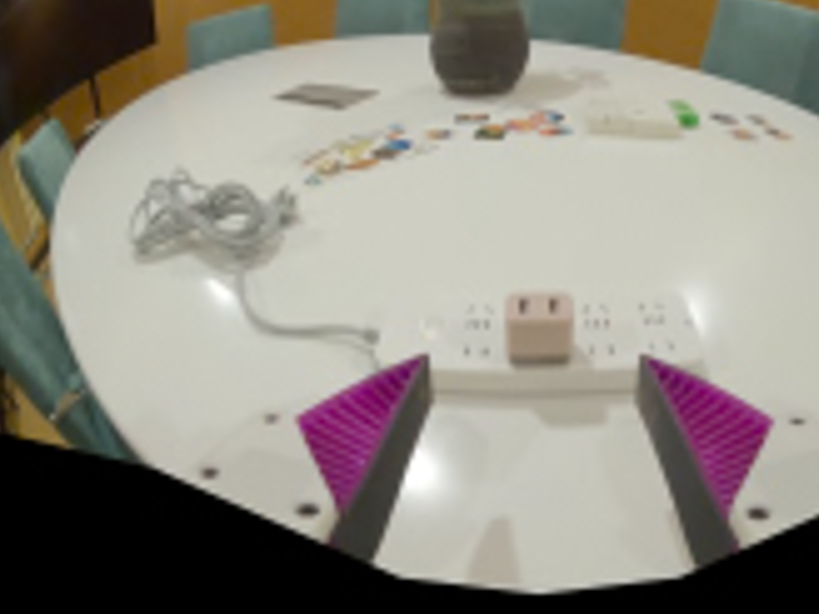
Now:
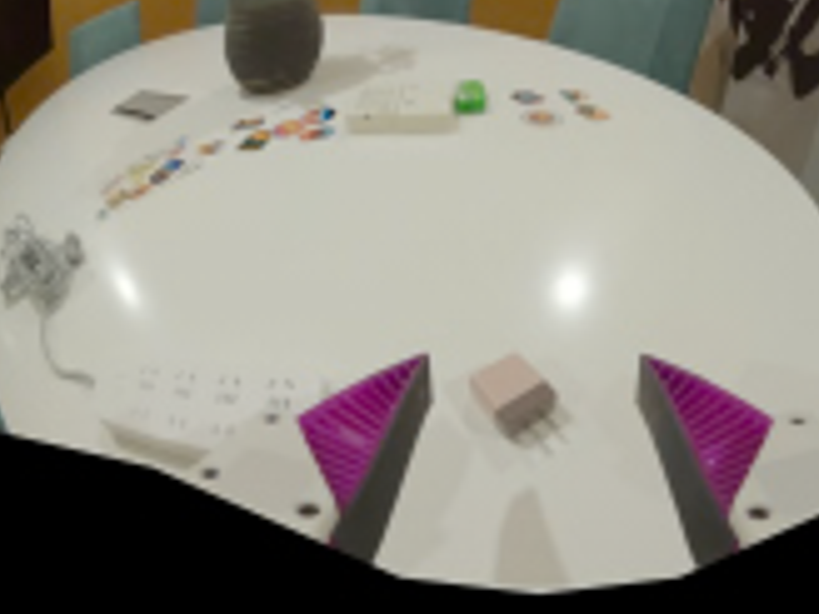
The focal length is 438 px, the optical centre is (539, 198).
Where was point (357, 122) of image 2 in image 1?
[596, 124]
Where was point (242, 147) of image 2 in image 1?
[477, 136]
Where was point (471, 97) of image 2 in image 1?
[684, 113]
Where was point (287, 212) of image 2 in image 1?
[561, 189]
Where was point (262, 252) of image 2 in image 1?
[552, 218]
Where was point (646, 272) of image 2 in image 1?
out of view
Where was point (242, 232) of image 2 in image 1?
[521, 202]
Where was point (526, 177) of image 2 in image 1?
[752, 177]
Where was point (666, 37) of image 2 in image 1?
[806, 76]
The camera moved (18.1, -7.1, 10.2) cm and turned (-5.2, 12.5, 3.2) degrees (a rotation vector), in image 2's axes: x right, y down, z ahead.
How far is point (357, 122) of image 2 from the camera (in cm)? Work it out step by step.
Same point in image 1: (596, 124)
Lens distortion: too large to triangulate
Estimated depth ≈ 55.0 cm
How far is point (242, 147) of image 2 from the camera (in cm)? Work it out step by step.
Same point in image 1: (477, 136)
Lens distortion: too large to triangulate
Estimated depth ≈ 51.5 cm
